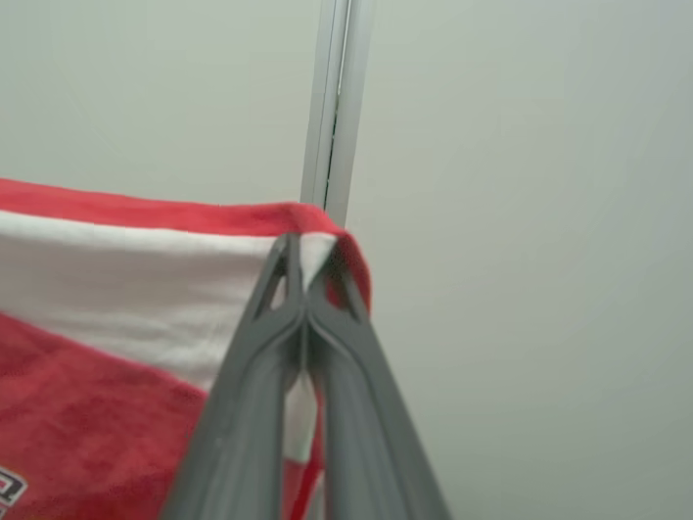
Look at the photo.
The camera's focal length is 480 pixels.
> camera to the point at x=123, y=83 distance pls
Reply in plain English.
The depth is 68.1 centimeters.
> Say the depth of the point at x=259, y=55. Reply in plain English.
Maybe 65.8 centimeters.
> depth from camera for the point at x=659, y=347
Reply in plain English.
Depth: 67.2 centimeters.
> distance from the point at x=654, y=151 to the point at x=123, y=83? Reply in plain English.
Approximately 74.4 centimeters.
